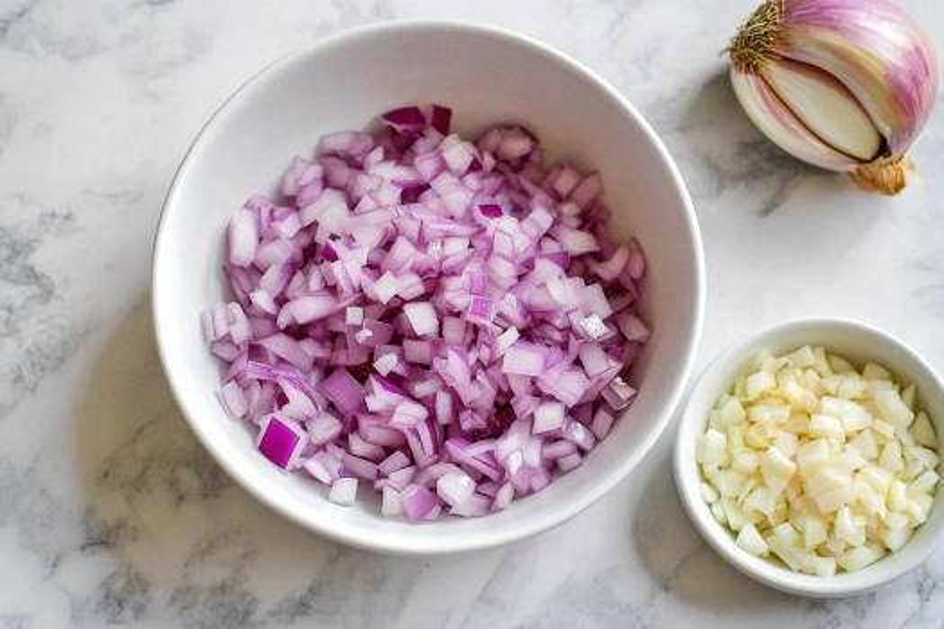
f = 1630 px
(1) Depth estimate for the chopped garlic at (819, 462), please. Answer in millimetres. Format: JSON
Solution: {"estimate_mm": 416}
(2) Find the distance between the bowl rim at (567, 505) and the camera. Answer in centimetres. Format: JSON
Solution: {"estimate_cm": 38.9}
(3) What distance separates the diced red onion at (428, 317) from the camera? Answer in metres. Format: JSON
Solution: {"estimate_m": 0.401}
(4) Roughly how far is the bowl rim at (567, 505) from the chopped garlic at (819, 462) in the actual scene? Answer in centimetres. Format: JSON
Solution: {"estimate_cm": 7.2}
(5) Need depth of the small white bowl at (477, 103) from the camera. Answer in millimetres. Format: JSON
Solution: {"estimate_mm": 426}
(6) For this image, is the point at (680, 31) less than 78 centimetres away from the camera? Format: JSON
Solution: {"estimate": true}
